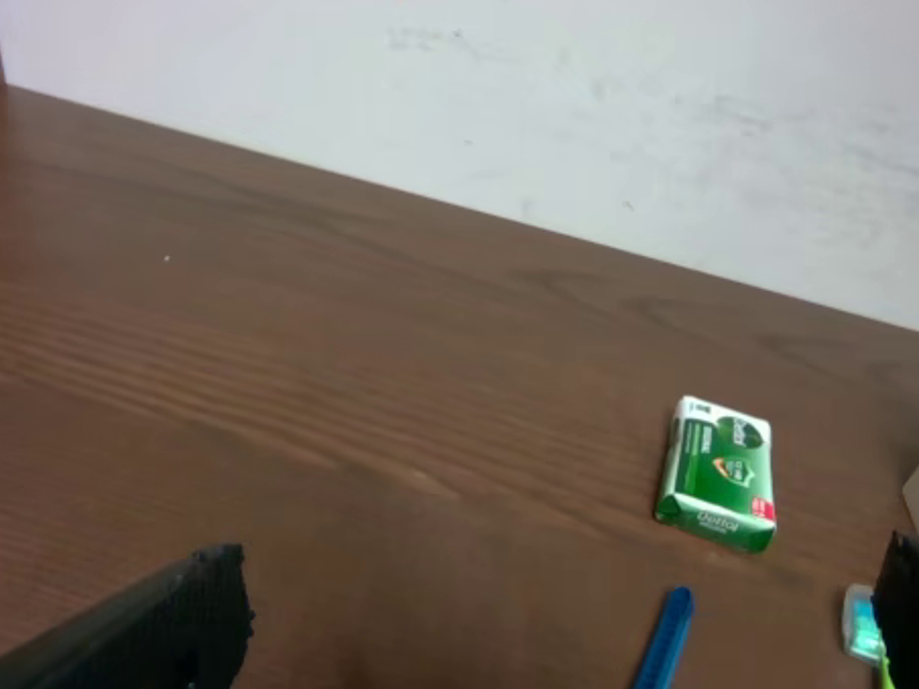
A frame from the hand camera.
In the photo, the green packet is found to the right of the gripper.
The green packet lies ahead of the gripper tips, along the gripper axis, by 193 mm.
